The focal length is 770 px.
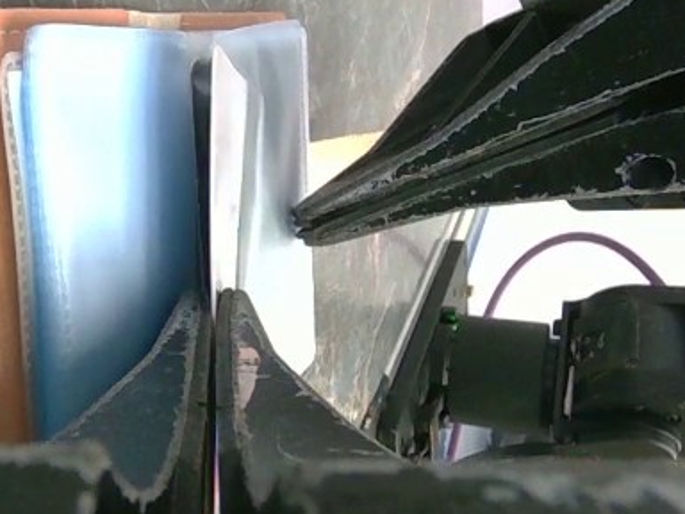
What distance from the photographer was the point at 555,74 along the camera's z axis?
168 millimetres

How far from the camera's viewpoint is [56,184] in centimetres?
10.6

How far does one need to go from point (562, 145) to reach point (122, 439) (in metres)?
0.125

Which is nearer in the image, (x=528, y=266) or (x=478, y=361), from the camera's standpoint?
(x=478, y=361)

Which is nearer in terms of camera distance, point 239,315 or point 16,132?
point 16,132

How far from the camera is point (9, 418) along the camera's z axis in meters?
0.108

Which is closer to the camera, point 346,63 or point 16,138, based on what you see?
point 16,138

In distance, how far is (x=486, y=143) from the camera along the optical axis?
178mm

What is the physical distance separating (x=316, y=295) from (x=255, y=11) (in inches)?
4.22

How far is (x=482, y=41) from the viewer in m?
0.215

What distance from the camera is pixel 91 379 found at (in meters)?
0.117

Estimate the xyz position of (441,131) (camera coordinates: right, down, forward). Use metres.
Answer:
(0.022, -0.029, 0.180)

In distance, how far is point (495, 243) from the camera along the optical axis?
28.19 inches

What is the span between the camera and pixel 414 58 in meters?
0.401

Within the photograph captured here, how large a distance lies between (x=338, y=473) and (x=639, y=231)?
73.1cm

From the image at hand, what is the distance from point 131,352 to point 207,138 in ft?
0.141

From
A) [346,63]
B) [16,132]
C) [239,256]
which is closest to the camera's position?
[16,132]

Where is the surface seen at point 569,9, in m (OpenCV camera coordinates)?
(0.054, -0.060, 0.193)

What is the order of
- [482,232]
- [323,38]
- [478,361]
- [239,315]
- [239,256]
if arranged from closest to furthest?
[239,315] < [239,256] < [323,38] < [478,361] < [482,232]

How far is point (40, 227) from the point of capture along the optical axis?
105 mm

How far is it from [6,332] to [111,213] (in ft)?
0.082

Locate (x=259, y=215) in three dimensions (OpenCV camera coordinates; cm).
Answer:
(-2.0, -1.0, 18.0)

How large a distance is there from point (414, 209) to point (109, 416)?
4.48 inches
